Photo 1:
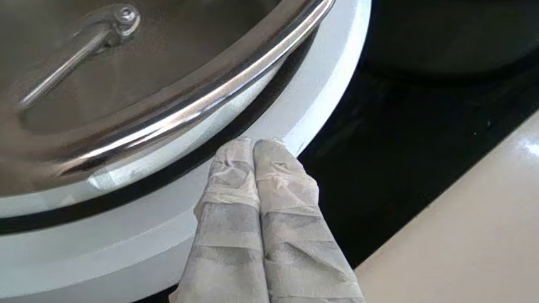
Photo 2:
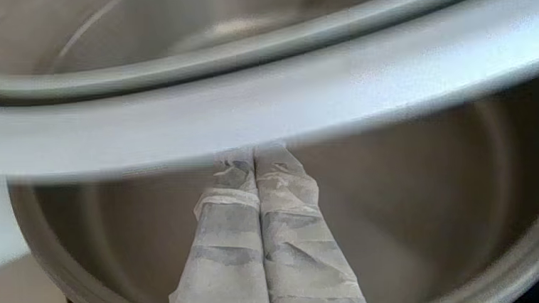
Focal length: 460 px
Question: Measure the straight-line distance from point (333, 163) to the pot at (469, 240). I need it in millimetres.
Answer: ~104 millimetres

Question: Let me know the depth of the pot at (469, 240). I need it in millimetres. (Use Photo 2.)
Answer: ~273 millimetres

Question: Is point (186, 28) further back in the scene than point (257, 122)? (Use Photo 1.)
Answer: yes

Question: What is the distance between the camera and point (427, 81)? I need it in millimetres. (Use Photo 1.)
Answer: ~382 millimetres

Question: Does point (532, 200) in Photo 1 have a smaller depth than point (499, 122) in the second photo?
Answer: no

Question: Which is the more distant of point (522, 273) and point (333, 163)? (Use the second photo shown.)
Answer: point (333, 163)

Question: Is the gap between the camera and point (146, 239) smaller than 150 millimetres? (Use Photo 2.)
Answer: no

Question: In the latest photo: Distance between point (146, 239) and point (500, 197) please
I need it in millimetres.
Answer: ~226 millimetres

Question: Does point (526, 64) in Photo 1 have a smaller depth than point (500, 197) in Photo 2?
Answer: no

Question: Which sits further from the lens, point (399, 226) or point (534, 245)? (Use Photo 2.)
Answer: point (399, 226)

